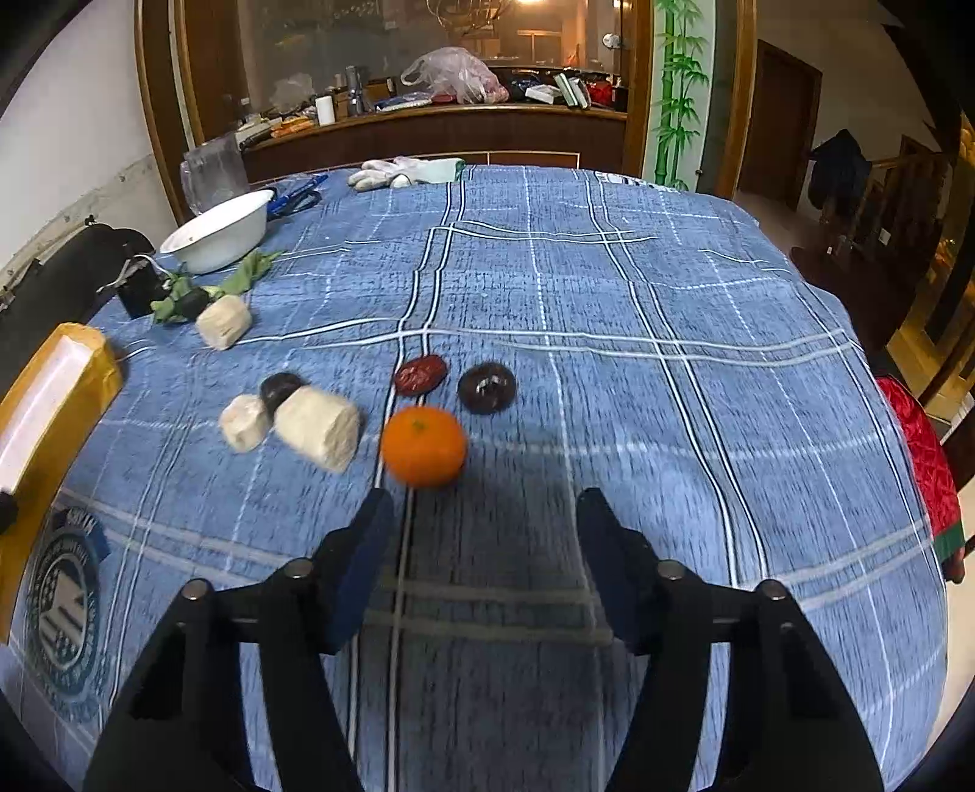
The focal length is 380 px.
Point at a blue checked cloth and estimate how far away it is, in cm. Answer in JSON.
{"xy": [688, 381], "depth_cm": 19.3}
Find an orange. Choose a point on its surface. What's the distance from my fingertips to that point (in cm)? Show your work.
Where the fingertips would meet: pixel (485, 505), depth ≈ 12.9 cm
Orange: pixel (425, 443), depth ≈ 14.4 cm
Forward = object depth − fingertip depth = 14.4 − 12.9 = 1.5 cm
Right of the fingertips ≈ -2.3 cm
Down from the fingertips ≈ -2.0 cm
Total distance = √(forward² + right² + down²) = √(1.5² + (-2.3)² + (-2.0)²) = 3.4 cm
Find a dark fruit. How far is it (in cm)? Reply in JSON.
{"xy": [279, 386], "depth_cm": 17.7}
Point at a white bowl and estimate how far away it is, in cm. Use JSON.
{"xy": [228, 229], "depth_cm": 28.7}
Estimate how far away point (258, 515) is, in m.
0.15
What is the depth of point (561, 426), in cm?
17.6
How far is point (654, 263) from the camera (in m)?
0.28
